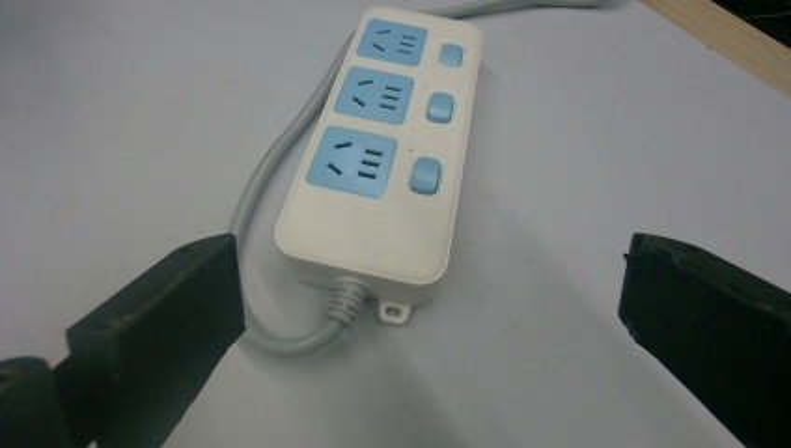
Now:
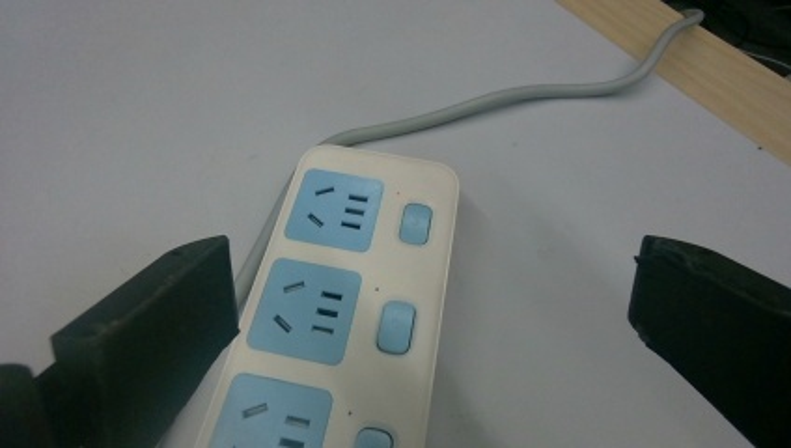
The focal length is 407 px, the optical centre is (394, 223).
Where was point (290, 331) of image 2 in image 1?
[364, 106]
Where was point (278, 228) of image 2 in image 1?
[351, 50]
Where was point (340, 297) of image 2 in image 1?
[399, 90]
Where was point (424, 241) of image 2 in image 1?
[458, 65]
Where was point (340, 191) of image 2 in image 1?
[395, 32]
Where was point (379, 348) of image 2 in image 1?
[428, 118]
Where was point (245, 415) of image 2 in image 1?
[336, 147]
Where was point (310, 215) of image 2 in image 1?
[374, 44]
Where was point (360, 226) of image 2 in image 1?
[412, 53]
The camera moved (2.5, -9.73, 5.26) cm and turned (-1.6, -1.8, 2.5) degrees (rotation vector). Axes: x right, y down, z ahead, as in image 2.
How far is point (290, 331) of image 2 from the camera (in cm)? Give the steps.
In image 1: (364, 106)
Lens distortion: small
With the camera's turn undone = (364, 106) rotated by (1.6, 1.8, -2.5) degrees = (371, 95)
Shift in y = 95 - 331 = -236 px
Pixels from centre = 95 - 223 = -128 px
Depth = (focal length * move down - pixels from centre * move ahead) / shift = (407 * (-9.73) - (-128) * 5.26) / (-236) = (-3960.11 - (-673.28)) / (-236) = -3286.83 / (-236) = 13.9 cm
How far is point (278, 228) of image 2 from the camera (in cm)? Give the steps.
In image 1: (351, 50)
Lens distortion: small
With the camera's turn undone = (351, 50) rotated by (1.6, 1.8, -2.5) degrees = (356, 39)
Shift in y = 39 - 228 = -189 px
Pixels from centre = 39 - 223 = -184 px
Depth = (focal length * move down - pixels from centre * move ahead) / shift = (407 * (-9.73) - (-184) * 5.26) / (-189) = (-3960.11 - (-967.84)) / (-189) = -2992.27 / (-189) = 15.8 cm
